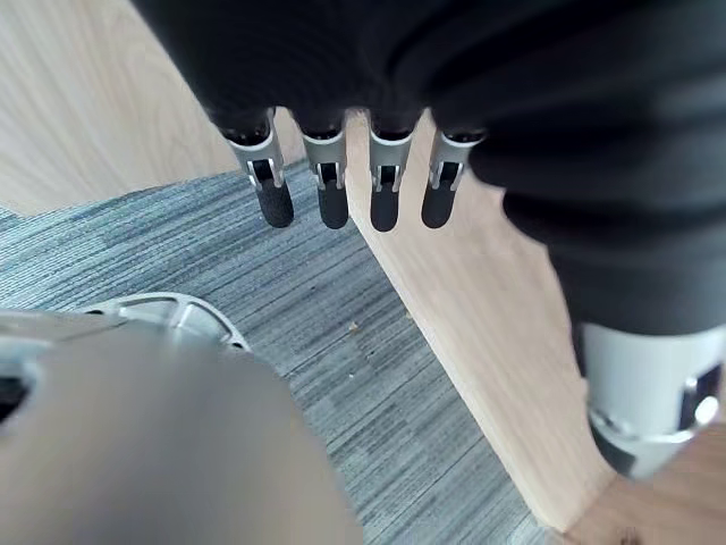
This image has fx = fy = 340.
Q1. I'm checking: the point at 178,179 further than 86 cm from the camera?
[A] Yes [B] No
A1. [B]

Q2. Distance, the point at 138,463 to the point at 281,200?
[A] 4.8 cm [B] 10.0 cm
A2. [B]

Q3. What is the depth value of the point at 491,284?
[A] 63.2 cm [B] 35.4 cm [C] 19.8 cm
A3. [A]

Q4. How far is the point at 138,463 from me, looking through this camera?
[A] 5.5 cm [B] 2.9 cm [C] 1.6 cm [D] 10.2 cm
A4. [D]

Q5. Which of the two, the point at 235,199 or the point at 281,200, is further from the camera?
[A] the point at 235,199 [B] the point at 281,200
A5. [A]

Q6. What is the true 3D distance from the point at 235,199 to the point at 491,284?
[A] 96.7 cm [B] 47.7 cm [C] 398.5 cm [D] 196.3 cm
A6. [B]

